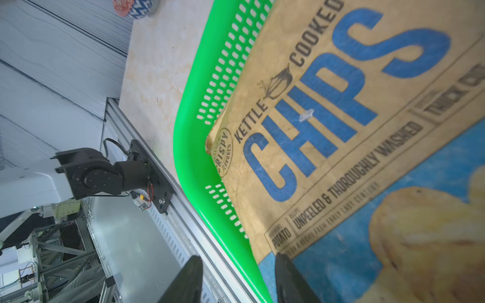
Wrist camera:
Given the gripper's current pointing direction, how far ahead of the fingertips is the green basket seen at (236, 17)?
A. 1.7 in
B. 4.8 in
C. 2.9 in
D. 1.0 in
B.
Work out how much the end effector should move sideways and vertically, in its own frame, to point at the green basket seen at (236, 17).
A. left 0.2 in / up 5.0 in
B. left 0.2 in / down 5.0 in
A.
